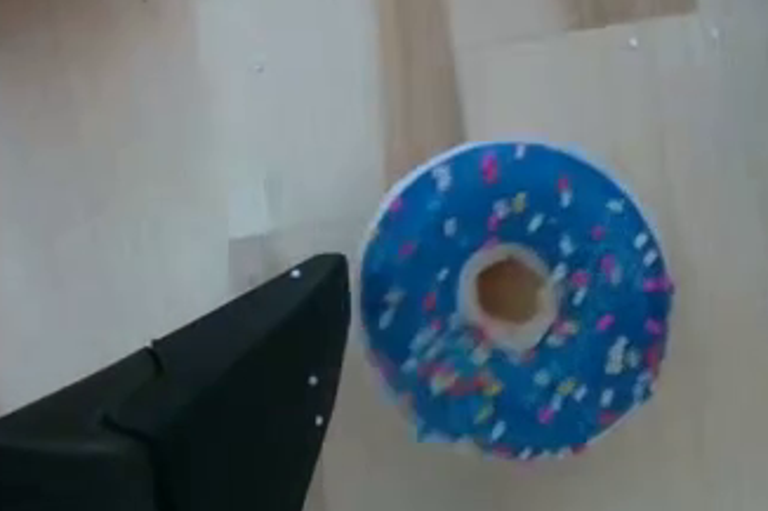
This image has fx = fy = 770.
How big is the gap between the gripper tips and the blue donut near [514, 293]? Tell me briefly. Approximately 1 centimetre.
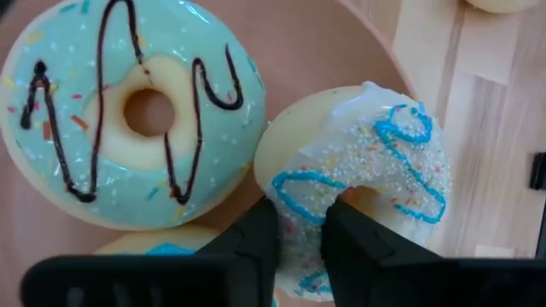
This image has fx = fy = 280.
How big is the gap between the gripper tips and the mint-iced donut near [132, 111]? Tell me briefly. Approximately 7 centimetres.
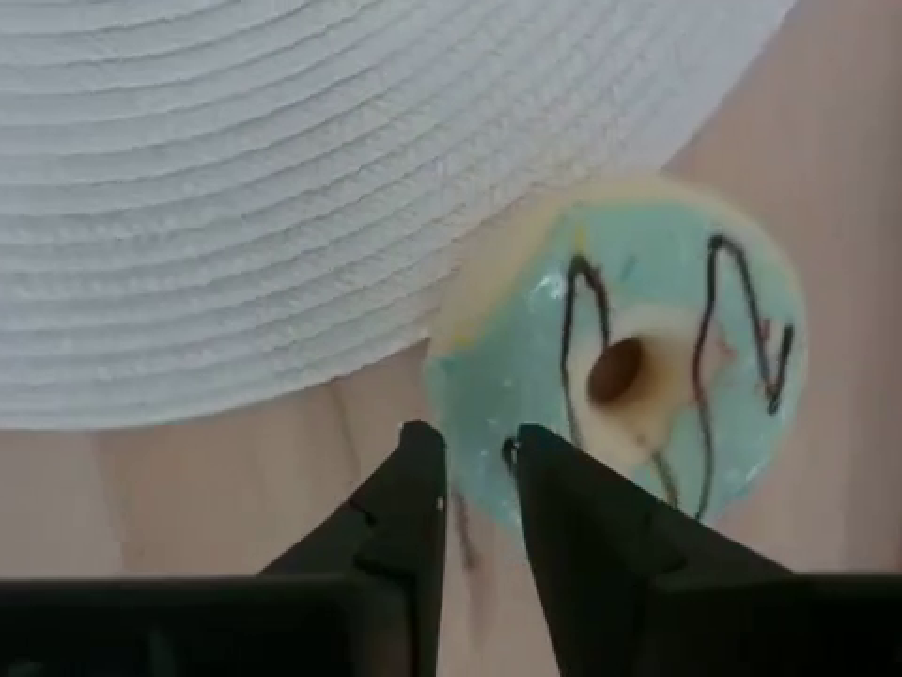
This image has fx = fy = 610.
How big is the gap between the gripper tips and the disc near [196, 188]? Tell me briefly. Approximately 7 centimetres.
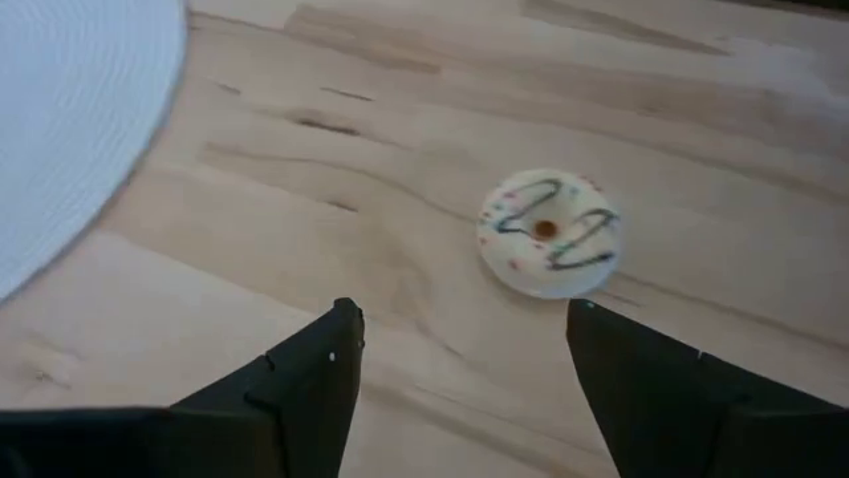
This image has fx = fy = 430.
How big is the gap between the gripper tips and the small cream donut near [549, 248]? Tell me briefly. Approximately 5 centimetres.
